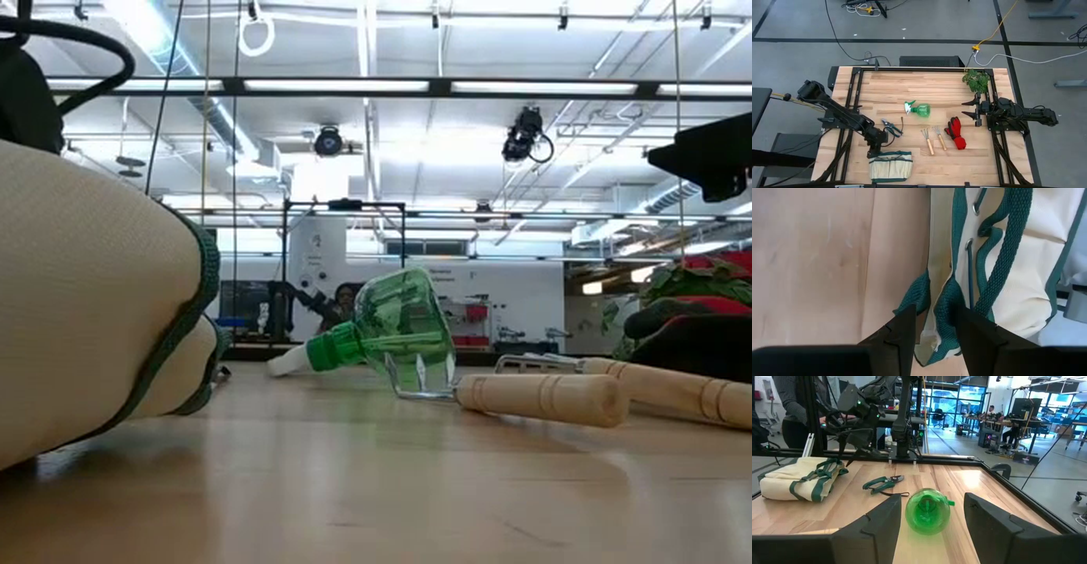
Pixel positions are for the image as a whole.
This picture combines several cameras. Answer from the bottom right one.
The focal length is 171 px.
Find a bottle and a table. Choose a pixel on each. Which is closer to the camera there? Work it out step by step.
Bottle: pixel (927, 513), depth ≈ 35.3 cm
Table: pixel (870, 513), depth ≈ 7.5 cm
Comparison: 7.5 < 35.3
Closer: table
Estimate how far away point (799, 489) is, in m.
0.40
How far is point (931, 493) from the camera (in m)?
0.35
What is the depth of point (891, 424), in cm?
118.4
